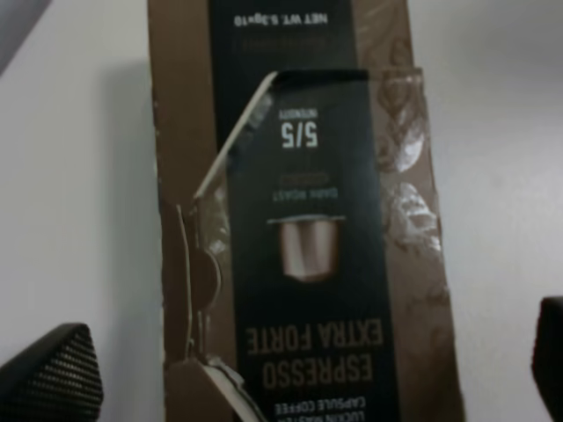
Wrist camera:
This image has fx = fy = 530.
Which is further off, the point at (x=487, y=314) or the box at (x=303, y=221)?

point at (x=487, y=314)

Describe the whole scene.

A brown and black coffee capsule box with a torn-looking flap rests on a plain whitish surface, its printing upside down in the view. Dark, ridged gripper tips show at the lower left and right edges. The image is slightly blurry, with light glinting off the creased packaging.

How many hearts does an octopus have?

Three hearts

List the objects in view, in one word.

Box

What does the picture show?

An upside-down view of a brown and black box of espresso capsules lies on a pale surface between two dark gripper fingertips.

camera to the point at (x=436, y=15) longer than camera to the point at (x=345, y=296)? Write 1 for yes and 0 for no.

1

